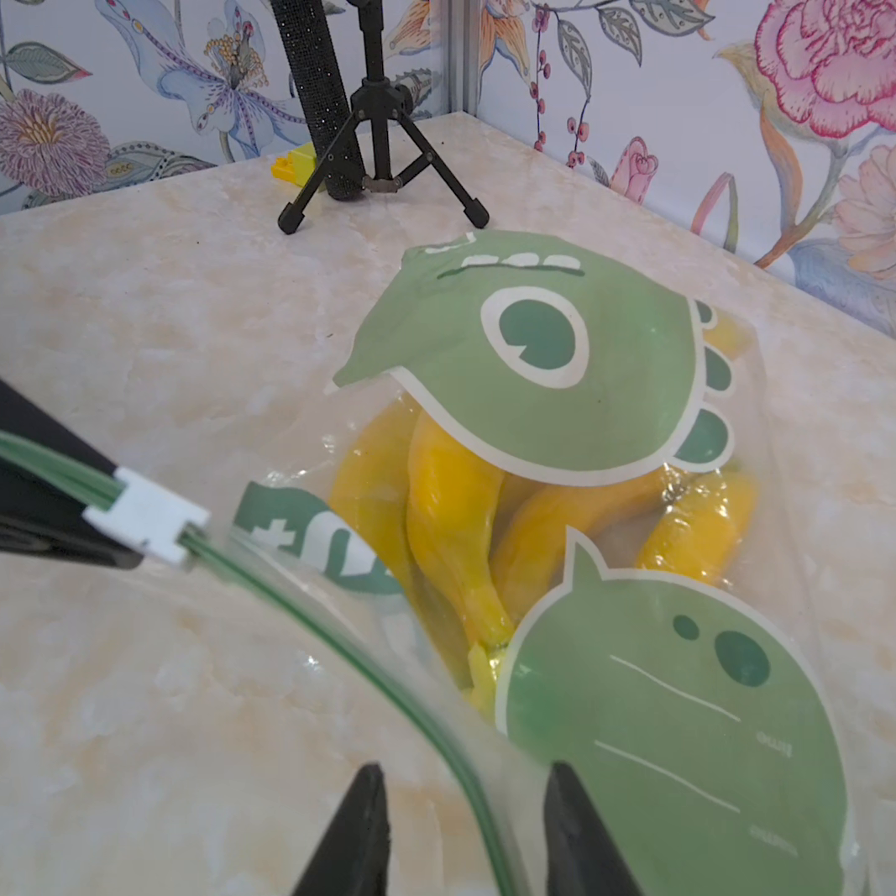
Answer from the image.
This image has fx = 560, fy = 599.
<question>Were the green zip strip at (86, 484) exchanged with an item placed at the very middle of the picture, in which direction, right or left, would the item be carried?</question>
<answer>Left</answer>
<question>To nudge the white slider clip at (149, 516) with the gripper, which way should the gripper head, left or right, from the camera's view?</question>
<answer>Left</answer>
